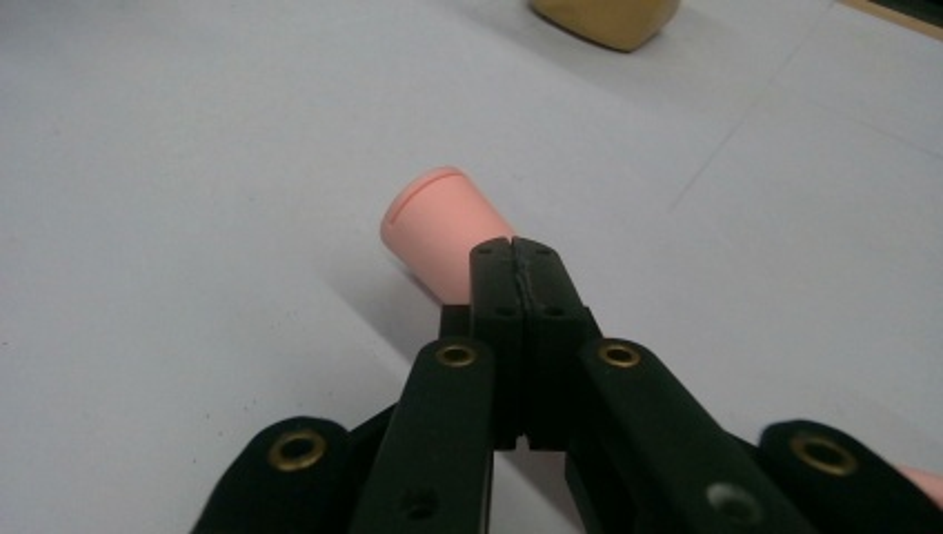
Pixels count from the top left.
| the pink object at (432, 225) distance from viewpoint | 13.2 cm. |
